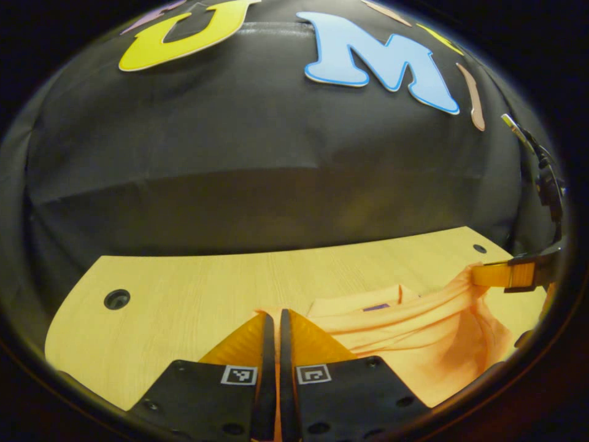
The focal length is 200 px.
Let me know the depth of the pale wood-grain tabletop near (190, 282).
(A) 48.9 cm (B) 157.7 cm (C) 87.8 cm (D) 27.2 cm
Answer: D
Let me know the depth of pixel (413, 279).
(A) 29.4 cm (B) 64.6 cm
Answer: A
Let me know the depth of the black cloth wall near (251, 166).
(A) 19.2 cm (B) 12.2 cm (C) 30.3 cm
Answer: C
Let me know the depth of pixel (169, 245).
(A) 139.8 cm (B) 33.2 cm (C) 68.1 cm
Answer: B
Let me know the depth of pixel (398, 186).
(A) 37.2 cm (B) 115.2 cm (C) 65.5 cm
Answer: A
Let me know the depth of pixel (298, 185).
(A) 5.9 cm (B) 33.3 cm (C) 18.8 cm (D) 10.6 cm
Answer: B
